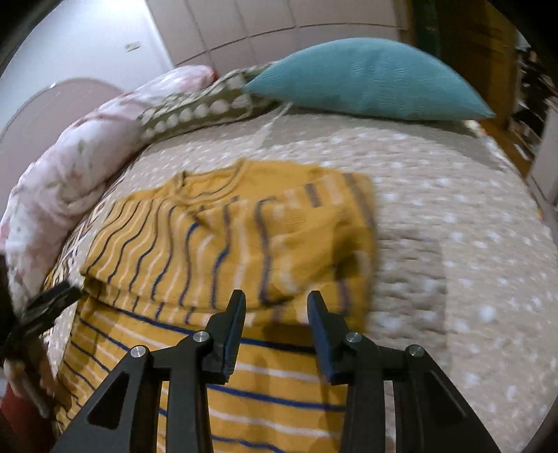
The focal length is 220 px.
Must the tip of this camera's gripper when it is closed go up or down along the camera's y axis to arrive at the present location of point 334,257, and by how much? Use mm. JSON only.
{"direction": "up", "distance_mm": 24}

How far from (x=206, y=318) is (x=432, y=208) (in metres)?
0.246

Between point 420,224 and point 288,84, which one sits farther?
point 288,84

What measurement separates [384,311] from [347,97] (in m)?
0.318

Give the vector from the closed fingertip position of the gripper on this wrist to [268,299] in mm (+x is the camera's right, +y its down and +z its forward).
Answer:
(-6, 8, 24)

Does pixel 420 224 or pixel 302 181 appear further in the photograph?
pixel 302 181

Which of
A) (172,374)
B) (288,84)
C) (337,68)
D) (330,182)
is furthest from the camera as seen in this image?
(288,84)

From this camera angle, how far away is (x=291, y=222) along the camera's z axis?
17.6cm

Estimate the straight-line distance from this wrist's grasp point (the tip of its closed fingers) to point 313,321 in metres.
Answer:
0.034

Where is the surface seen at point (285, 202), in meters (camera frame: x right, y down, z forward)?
(0.011, -0.039, 0.221)

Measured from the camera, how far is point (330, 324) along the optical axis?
8.7cm

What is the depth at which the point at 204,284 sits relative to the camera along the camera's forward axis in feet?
0.579

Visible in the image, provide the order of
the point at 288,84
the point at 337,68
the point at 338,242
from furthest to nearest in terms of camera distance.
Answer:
the point at 288,84, the point at 337,68, the point at 338,242

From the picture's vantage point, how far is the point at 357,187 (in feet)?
0.637

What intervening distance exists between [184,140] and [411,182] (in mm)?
490

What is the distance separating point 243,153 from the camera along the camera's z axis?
33.4cm

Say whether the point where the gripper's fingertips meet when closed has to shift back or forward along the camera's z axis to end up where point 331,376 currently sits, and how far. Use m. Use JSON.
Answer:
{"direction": "back", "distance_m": 0.066}

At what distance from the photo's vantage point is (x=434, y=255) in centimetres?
15.5

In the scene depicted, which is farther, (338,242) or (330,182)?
(330,182)

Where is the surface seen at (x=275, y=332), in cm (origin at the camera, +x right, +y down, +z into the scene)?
(0.0, 6.9, 14.8)

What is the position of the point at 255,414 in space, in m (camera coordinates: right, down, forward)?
(-0.014, 0.118, 0.108)

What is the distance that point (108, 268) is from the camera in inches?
8.48

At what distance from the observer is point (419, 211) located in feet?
0.609

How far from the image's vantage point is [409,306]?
0.459 feet

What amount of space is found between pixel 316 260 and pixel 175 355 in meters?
0.113

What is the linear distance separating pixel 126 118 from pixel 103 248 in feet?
1.614

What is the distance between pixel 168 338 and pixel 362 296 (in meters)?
0.175
